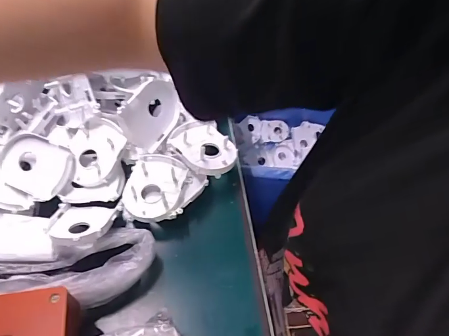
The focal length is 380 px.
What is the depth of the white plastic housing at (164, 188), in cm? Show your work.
Opposite edges: (123, 188), (205, 188)
True size ≈ 9.5 cm
Size in the image = 205 − 123 = 82 px
Distance = focal length × true size / size in the image = 380 × 9.5 / 82 = 44.0 cm
